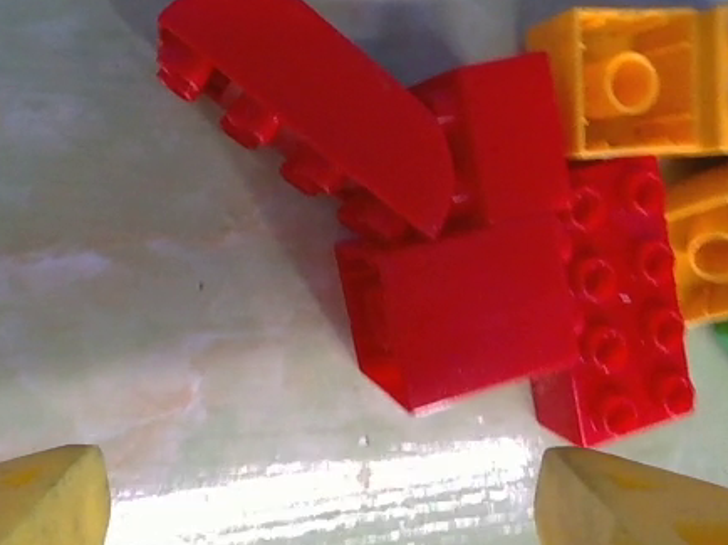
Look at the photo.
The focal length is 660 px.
Q1. From the camera's angle, does the red legos at column 465, row 309 head right if it's pushed at the yellow-orange legos at column 658, row 84?
A1. yes

Q2. Suppose an object were set at the exact midpoint of the yellow-orange legos at column 658, row 84 and the red legos at column 465, row 309. Would it show up left of the yellow-orange legos at column 658, row 84 in the image?
A2. yes

Q3. Trimming the image from the top edge downward, which of the red legos at column 465, row 309 or the yellow-orange legos at column 658, row 84 stays visible longer?
A3. the red legos

Q4. Cropping in from just one edge, from which edge, top or bottom, would the yellow-orange legos at column 658, row 84 survive longer than the red legos at column 465, row 309?
A4. bottom

